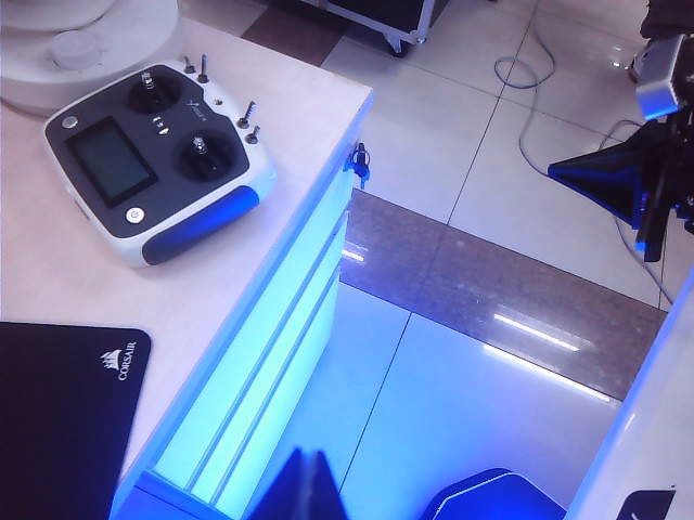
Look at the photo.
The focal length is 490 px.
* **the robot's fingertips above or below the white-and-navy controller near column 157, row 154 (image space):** below
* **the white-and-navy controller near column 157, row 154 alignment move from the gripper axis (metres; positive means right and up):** [-0.16, -0.04]
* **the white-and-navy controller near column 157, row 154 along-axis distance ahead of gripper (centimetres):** 33
